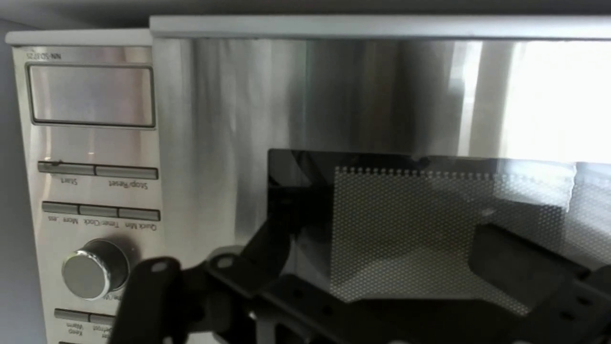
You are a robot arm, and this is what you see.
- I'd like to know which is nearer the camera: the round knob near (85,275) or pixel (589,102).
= pixel (589,102)
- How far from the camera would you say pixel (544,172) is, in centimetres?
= 15.0
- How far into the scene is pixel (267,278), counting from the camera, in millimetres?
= 95
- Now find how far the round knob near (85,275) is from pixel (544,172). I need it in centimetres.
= 22.5
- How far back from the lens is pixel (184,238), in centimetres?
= 17.5
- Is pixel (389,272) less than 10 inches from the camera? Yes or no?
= yes
